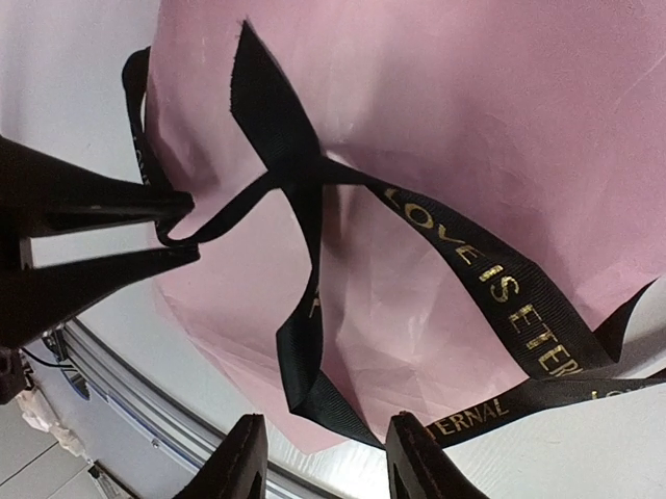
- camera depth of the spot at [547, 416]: 15.1 centimetres
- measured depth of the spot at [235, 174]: 13.5 centimetres
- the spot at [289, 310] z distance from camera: 15.1 centimetres
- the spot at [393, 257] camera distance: 11.6 centimetres
